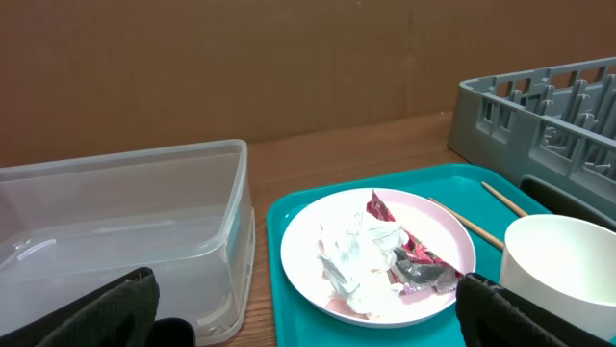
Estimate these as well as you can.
Operator: In the camera's view, would moving the gripper a little to the right bring it sideways nearer to the small white round cup at (559, 254)?
Robot: yes
Operator: If you covered the half of the photo that does show the part of the teal tray at (448, 182), which half would stay visible, left or right?
Robot: left
